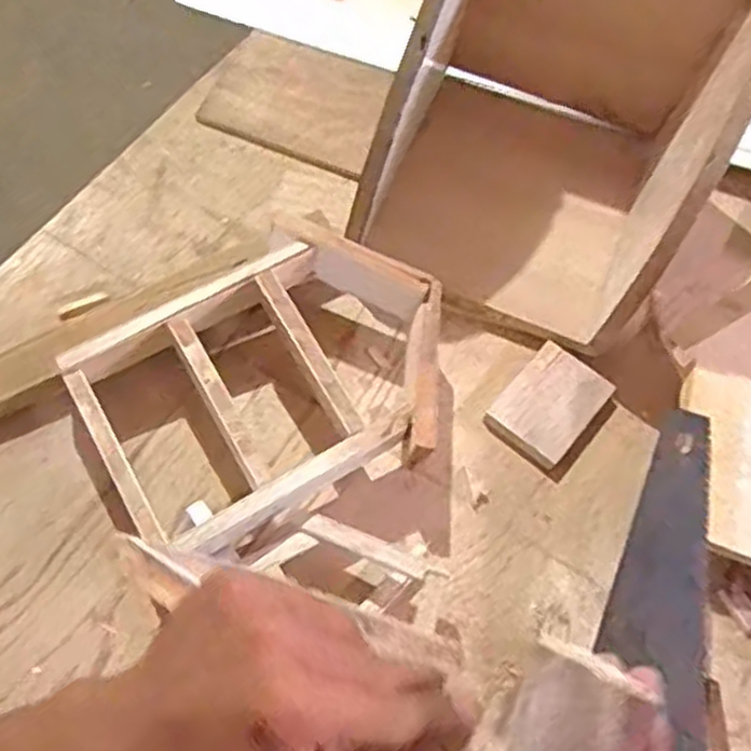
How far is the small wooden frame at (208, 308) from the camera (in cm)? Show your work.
Opposite edges: (98, 457), (440, 289)
True size ≈ 35.8 cm
Size in pixels = √((440 − 98)² + (457 − 289)²) = 381 px
Focal length ≈ 810 px
Distance from the camera = focal length × true size / size in pixels = 810 × 35.8 / 381 = 76.1 cm
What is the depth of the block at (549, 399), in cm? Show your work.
Opposite edges: (580, 360), (514, 449)
True size ≈ 11.1 cm
Size in pixels = √((580 − 514)² + (449 − 360)²) = 111 px
Distance from the camera = focal length × true size / size in pixels = 810 × 11.1 / 111 = 81.0 cm
